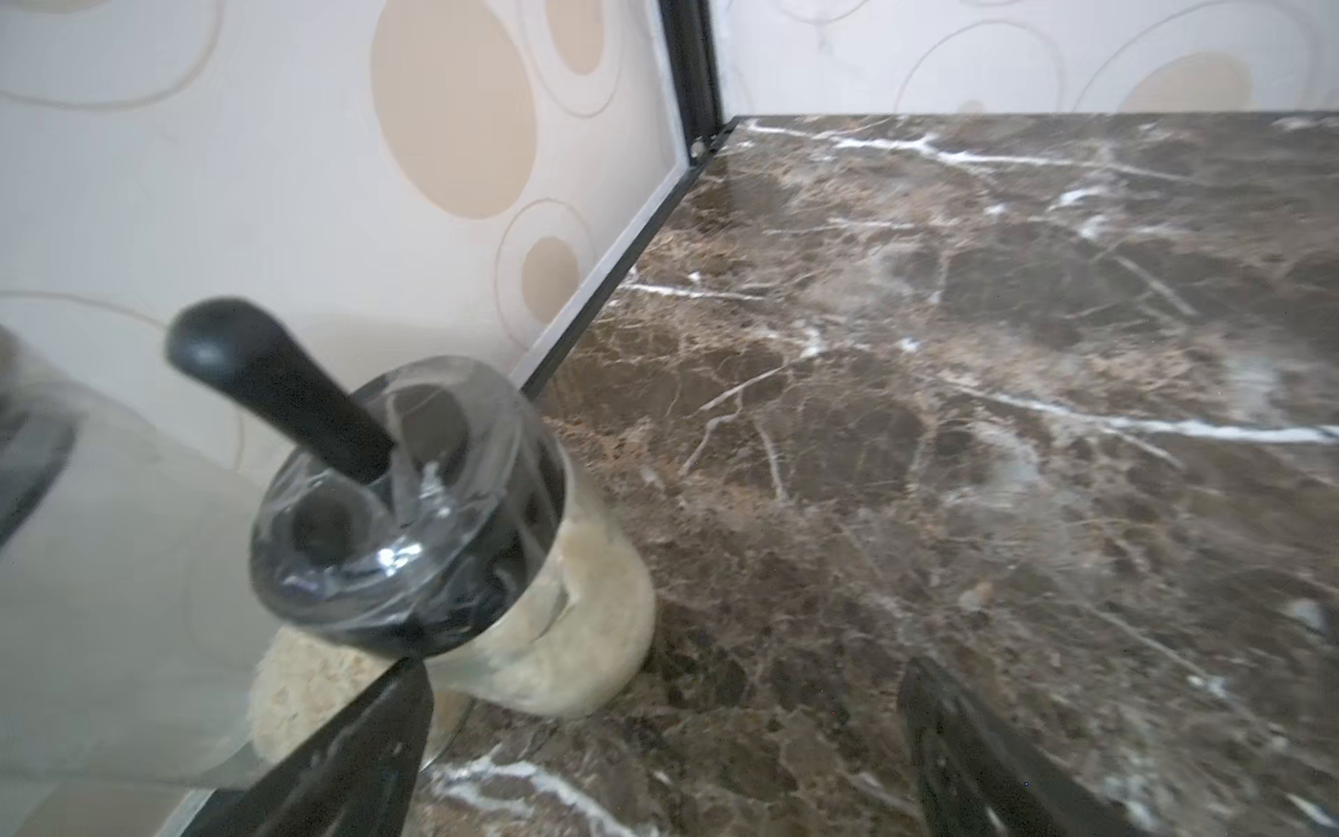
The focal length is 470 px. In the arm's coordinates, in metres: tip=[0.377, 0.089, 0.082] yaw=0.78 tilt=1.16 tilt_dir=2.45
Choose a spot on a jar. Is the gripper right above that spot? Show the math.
Jar: pixel (508, 615)
Where the gripper would land: (715, 734)
Offset right in the image ~ -0.033 m
Offset up in the image ~ 0.012 m
Image right, in the arm's axes = (cos(yaw), sin(yaw)) = (cos(0.78), sin(0.78)) = (0.711, 0.703)
Image up, in the arm's axes = (-sin(yaw), cos(yaw)) = (-0.703, 0.711)
Move = offset right * image right + offset up * image up = -0.033 * (0.711, 0.703) + 0.012 * (-0.703, 0.711) = (-0.032, -0.015) m
New position = tip + move = (0.377, 0.089) + (-0.032, -0.015) = (0.345, 0.074) m
Length of the move = sqrt((-0.032)**2 + (-0.015)**2) = 0.035 m
Lined up (within 0.02 m)? 0.035 >= 0.02, so no
